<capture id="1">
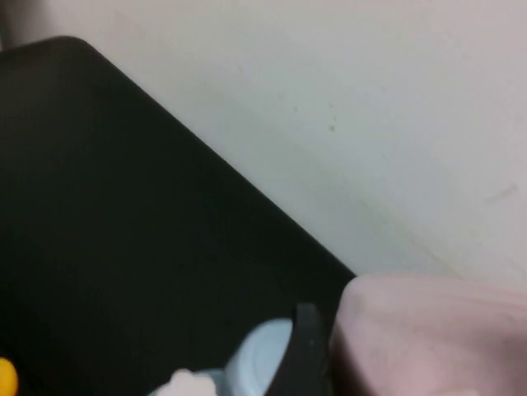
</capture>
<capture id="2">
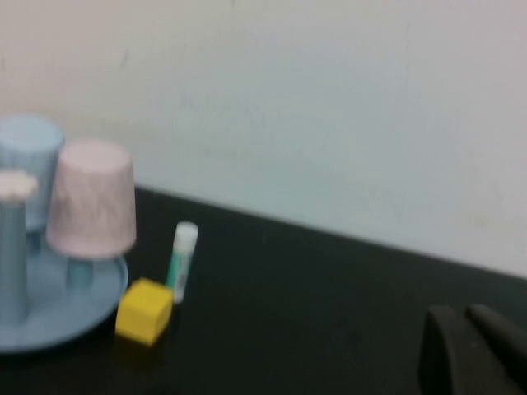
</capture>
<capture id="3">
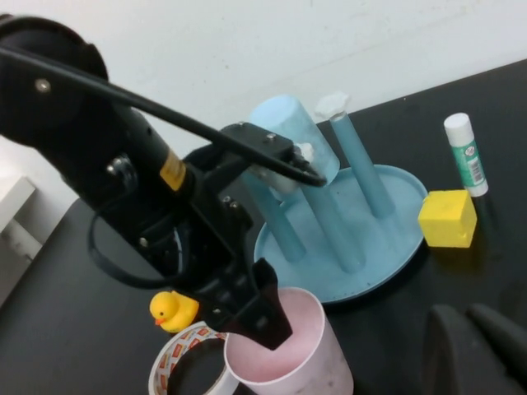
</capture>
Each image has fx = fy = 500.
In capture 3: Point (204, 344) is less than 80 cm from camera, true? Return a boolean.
True
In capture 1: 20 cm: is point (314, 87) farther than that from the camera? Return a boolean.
True
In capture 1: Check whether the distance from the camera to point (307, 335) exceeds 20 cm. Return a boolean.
False
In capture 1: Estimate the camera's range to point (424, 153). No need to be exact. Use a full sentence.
The camera's distance to point (424, 153) comes out to 30 cm.
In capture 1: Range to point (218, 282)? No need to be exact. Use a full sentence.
The camera's distance to point (218, 282) comes out to 41 cm.
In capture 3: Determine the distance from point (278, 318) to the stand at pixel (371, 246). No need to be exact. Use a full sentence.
Point (278, 318) and the stand at pixel (371, 246) sit about 15 cm from each other.
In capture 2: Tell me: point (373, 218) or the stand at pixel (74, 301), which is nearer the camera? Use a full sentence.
Depth-wise, of point (373, 218) and the stand at pixel (74, 301), the nearer is the stand at pixel (74, 301).
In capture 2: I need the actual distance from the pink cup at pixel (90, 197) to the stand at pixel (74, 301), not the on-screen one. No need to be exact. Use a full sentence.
The real-world distance between the pink cup at pixel (90, 197) and the stand at pixel (74, 301) is approximately 9 cm.
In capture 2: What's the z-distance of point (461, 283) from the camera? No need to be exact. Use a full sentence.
In camera coordinates, point (461, 283) has a depth of 56 cm.
